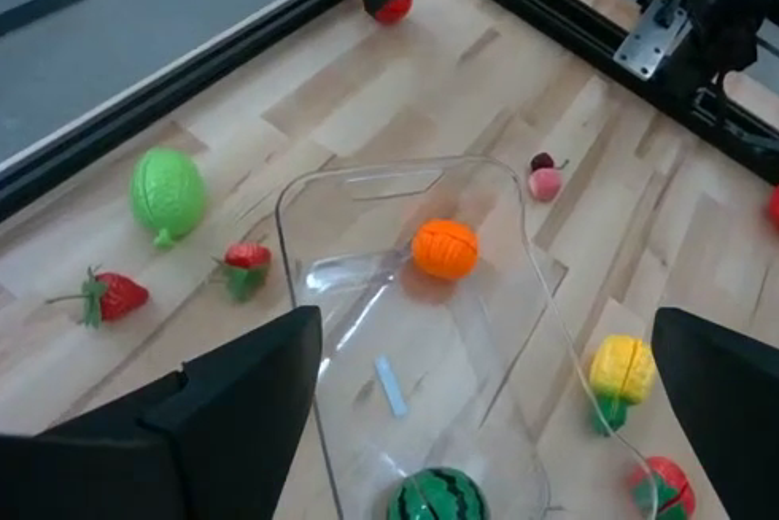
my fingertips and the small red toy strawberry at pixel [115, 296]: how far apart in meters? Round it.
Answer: approx. 0.32 metres
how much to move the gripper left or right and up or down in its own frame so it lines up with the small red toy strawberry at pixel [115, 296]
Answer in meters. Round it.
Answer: left by 0.22 metres, down by 0.09 metres
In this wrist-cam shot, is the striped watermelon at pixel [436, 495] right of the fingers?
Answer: no
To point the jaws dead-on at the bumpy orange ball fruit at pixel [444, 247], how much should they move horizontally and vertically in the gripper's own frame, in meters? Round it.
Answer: left by 0.01 metres, down by 0.08 metres
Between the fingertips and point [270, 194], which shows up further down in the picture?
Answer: the fingertips
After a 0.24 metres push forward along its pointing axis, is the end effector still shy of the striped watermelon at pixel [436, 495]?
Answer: no
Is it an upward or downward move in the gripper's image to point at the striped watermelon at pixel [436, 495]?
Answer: down
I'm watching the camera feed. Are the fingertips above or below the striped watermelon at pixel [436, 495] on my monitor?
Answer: above
